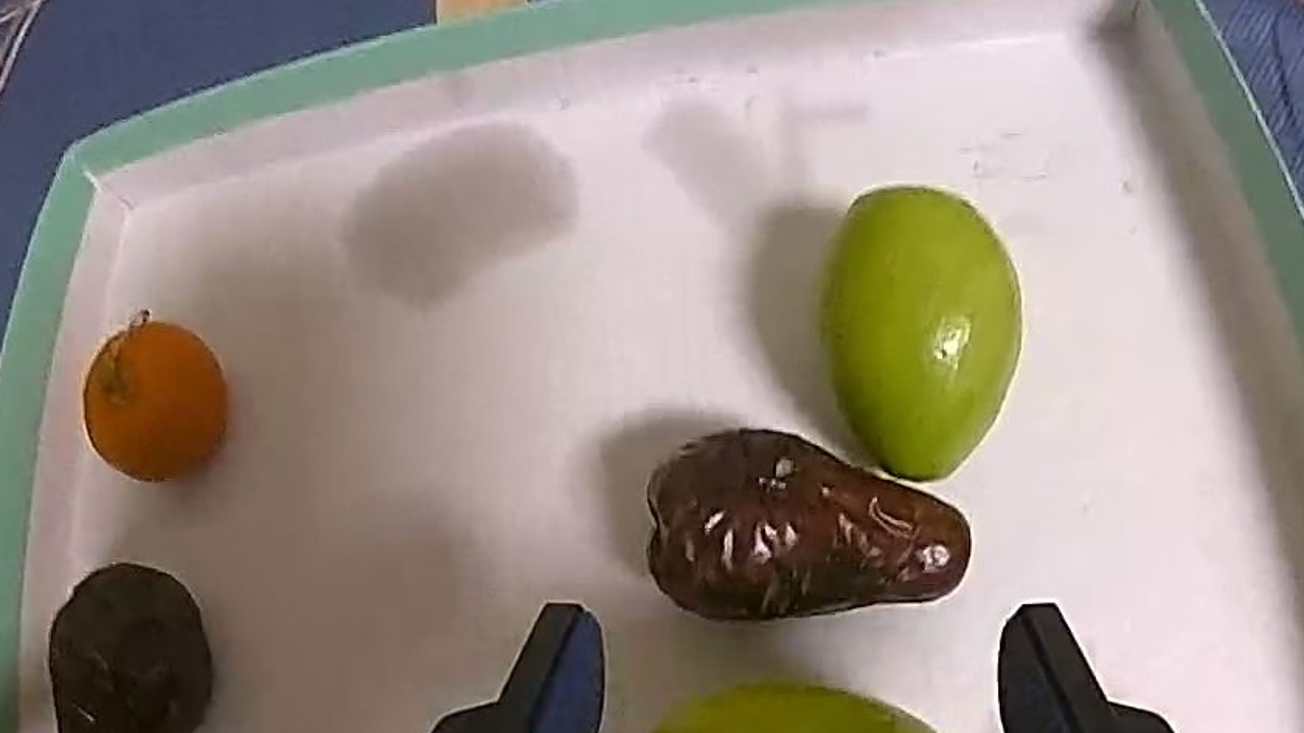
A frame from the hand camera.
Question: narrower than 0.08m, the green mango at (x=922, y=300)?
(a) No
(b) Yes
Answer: b

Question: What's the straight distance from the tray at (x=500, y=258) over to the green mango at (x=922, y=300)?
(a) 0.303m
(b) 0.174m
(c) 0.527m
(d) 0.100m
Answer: d

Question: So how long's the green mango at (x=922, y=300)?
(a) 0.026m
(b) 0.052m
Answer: b

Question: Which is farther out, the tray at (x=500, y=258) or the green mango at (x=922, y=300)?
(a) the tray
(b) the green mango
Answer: a

